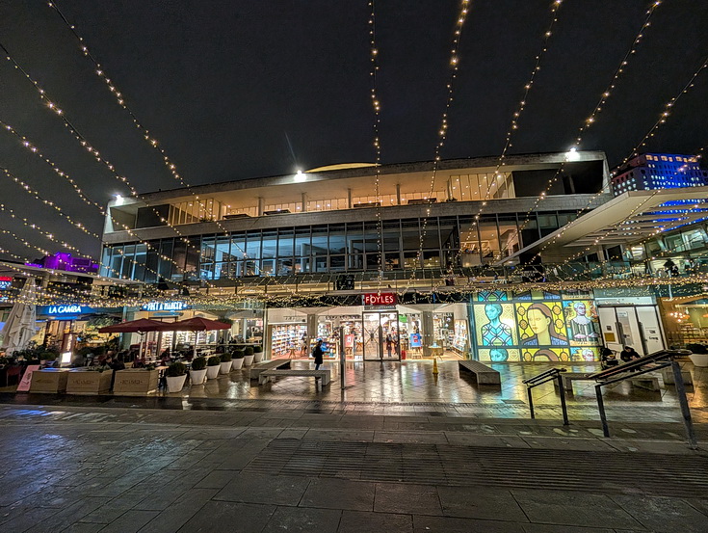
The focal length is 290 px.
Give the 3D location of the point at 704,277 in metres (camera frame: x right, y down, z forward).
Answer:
(14.98, 0.45, 12.32)

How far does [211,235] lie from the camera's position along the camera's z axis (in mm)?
20250

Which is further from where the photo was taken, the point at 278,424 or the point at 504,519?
the point at 278,424

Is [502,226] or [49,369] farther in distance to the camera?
[502,226]

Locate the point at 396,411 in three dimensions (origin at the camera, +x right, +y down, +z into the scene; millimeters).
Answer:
(1058, 3606, 7195)

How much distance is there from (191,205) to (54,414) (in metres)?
17.4

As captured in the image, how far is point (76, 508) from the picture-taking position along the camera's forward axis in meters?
3.30

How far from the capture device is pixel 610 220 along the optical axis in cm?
1022

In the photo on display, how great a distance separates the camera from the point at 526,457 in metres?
4.45

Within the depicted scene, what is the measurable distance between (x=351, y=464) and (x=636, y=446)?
15.3ft

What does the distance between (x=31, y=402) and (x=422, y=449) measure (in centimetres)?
1141

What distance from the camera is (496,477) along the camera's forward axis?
386 centimetres

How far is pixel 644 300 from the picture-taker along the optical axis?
15633 mm

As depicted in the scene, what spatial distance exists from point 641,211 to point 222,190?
72.5ft

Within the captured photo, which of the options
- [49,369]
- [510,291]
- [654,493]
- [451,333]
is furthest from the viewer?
[451,333]

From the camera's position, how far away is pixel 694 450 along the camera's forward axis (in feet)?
14.8

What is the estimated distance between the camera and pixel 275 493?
3510 mm

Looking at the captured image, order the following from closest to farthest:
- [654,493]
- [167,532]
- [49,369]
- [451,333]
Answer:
[167,532], [654,493], [49,369], [451,333]

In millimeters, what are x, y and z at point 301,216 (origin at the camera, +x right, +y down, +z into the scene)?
(-3462, -3333, 19188)

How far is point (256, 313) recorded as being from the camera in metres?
18.3

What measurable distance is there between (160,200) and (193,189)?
2933 mm

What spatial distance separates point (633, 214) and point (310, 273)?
14853mm

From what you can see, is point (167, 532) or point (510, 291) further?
point (510, 291)
